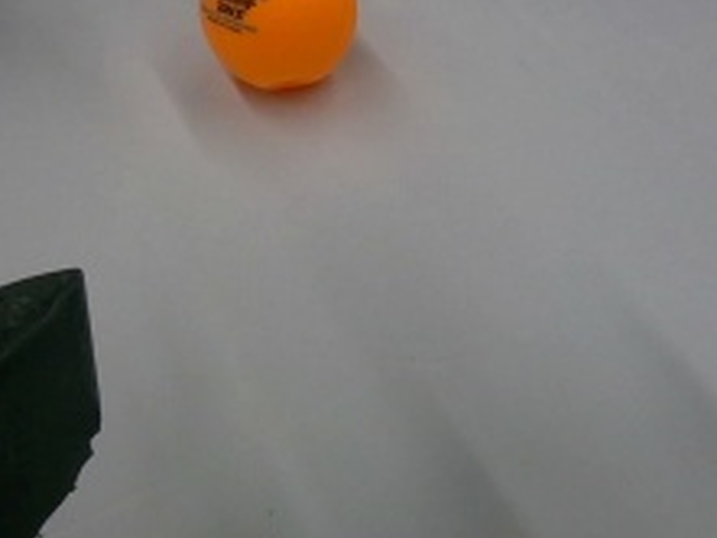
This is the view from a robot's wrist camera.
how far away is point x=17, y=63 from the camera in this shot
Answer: 19.4 centimeters
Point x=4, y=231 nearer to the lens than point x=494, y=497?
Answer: No
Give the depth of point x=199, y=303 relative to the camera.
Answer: 15.4 centimeters
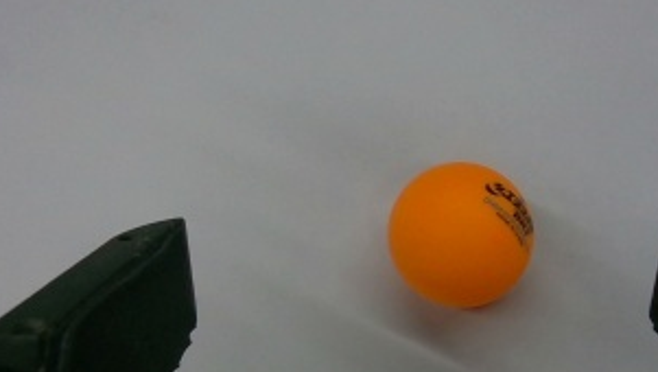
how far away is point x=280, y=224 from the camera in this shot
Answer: 16.0 centimeters
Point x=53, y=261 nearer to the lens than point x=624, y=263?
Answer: No
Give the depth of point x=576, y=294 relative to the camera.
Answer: 13.6 centimeters
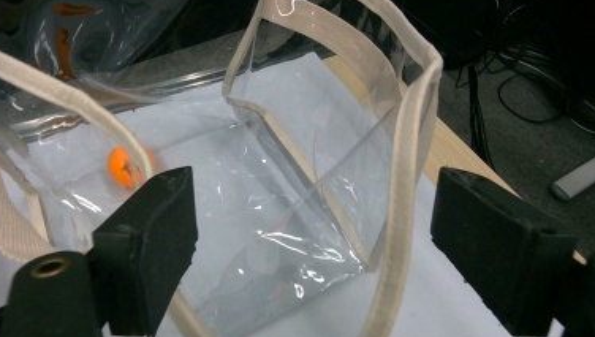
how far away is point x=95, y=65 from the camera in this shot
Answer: 24.6 centimeters
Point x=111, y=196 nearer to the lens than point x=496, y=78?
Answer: Yes
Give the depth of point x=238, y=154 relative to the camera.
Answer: 36.4 centimeters
